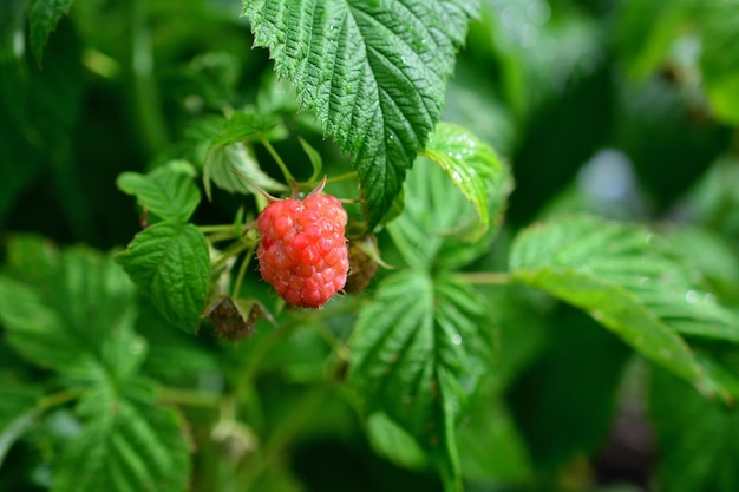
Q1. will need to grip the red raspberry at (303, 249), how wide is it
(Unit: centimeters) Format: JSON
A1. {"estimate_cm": 1.6}

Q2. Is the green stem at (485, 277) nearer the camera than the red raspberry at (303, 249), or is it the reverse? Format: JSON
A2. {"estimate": "red raspberry"}

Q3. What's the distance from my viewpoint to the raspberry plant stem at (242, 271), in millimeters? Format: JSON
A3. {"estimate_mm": 240}

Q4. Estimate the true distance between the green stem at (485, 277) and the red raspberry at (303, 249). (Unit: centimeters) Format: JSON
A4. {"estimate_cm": 8.4}

